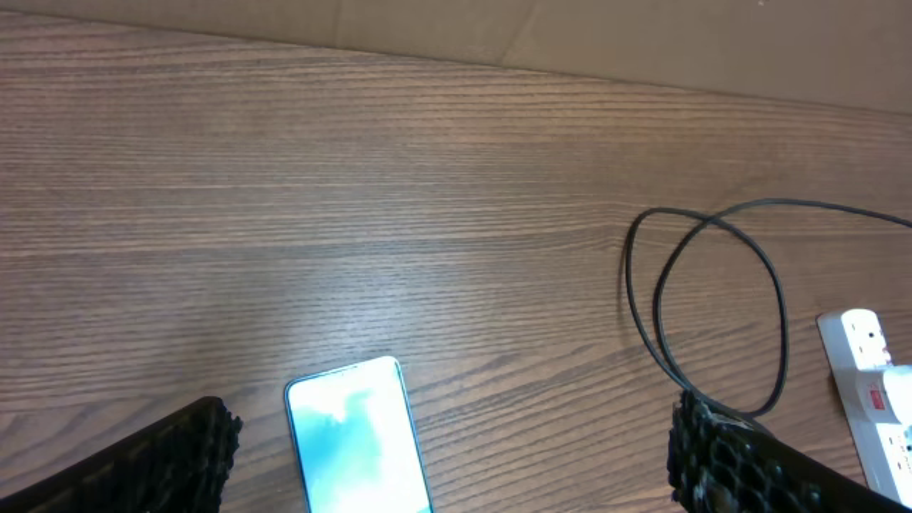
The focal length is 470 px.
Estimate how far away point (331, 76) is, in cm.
36.6
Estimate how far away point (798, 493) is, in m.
0.06
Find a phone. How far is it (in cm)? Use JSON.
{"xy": [349, 415], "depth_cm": 30.0}
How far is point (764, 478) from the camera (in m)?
0.07
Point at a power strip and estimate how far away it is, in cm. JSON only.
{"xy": [850, 328], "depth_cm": 45.7}
